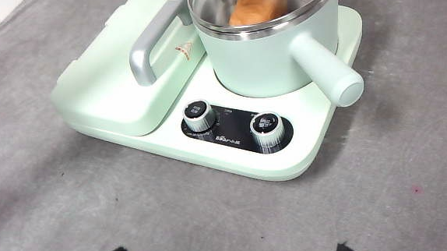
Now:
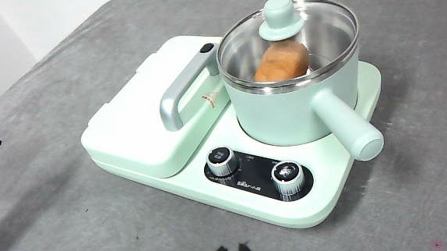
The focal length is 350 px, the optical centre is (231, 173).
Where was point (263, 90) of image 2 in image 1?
[239, 36]
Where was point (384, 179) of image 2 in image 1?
[365, 128]
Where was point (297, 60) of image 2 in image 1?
[273, 2]
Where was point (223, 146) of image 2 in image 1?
[199, 100]
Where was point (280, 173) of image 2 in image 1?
[259, 125]
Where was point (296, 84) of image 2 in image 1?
[273, 27]
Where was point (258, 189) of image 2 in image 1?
[238, 142]
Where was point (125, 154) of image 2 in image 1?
[97, 113]
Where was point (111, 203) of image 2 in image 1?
[88, 165]
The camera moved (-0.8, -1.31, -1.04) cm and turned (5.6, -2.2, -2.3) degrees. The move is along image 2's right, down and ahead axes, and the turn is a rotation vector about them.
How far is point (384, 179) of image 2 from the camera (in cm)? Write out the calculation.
In image 1: (365, 128)
Lens distortion: small
Without the rotation = (365, 128) rotated by (-5.6, 2.2, 2.3) degrees = (381, 168)
Shift in y = 168 - 179 = -11 px
Pixels from centre = 168 - 173 = -5 px
Depth = (focal length * move down - pixels from centre * move ahead) / shift = (350 * (-1.31) - (-5) * (-1.04)) / (-11) = (-458.5 - 5.2) / (-11) = -463.7 / (-11) = 42.2 cm
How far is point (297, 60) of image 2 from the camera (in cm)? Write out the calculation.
In image 1: (273, 2)
Lens distortion: small
Without the rotation = (273, 2) rotated by (-5.6, 2.2, 2.3) degrees = (291, 44)
Shift in y = 44 - 60 = -16 px
Pixels from centre = 44 - 173 = -129 px
Depth = (focal length * move down - pixels from centre * move ahead) / shift = (350 * (-1.31) - (-129) * (-1.04)) / (-16) = (-458.5 - 134.16) / (-16) = -592.66 / (-16) = 37.0 cm
